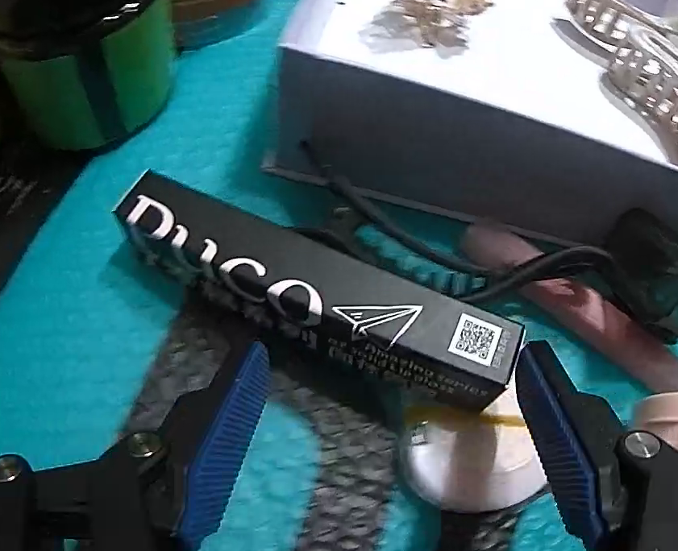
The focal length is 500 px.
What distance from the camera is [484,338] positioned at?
0.392 ft

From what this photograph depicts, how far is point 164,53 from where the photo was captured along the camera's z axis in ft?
0.54

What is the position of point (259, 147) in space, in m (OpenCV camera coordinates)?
(-0.030, -0.048, 0.182)

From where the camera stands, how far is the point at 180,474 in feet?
0.25

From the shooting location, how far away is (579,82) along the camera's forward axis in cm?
22.5

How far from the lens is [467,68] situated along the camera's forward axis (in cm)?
21.5

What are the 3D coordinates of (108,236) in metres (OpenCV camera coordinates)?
(-0.080, -0.012, 0.157)

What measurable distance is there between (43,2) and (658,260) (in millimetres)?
211

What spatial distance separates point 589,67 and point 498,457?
0.22 meters

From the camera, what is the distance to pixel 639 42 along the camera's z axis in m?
0.20

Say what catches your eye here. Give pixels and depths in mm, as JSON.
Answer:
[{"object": "white round case", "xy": [470, 465], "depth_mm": 126}, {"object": "black carton", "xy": [322, 292], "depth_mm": 124}]

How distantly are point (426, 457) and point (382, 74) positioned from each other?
0.10 metres

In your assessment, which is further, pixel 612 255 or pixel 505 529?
pixel 612 255

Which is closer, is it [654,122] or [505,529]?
[505,529]

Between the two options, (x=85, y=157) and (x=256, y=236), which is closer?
(x=256, y=236)

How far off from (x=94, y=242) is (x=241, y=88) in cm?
8.9

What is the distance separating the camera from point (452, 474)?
12.4 centimetres

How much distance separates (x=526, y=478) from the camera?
12.5cm
